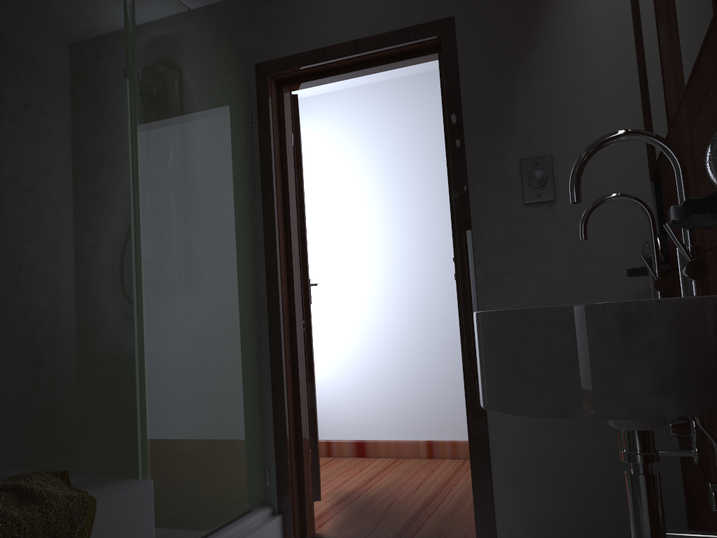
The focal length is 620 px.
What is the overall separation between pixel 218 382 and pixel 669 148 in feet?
5.60

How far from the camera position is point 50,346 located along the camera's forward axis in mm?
1993

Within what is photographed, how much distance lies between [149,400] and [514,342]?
1.33 metres

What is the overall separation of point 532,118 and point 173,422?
5.30 ft

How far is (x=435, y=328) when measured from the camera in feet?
12.9

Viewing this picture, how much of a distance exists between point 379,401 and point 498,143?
2225mm

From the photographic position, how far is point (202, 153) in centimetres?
230

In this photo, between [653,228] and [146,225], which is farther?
[146,225]

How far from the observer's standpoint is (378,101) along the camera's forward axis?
4154 mm

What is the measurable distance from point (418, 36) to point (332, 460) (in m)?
2.69

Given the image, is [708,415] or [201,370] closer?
[708,415]

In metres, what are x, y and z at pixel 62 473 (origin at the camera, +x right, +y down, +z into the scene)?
(-0.83, 0.57, 1.74)

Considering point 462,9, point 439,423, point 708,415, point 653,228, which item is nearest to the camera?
point 708,415

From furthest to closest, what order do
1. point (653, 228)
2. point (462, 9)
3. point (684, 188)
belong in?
point (462, 9) > point (653, 228) > point (684, 188)

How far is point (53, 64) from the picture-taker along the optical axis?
207 centimetres

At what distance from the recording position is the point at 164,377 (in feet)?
6.51

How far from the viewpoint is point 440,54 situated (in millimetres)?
2443

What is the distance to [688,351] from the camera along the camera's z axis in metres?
0.88

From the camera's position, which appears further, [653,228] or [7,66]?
[7,66]

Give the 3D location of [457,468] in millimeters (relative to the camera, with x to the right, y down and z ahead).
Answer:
(568, 1146, 3558)

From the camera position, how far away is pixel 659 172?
1.95 meters

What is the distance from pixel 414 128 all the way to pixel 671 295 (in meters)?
2.53

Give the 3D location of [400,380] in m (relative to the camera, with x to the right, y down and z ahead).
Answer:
(0.27, 0.72, 3.98)
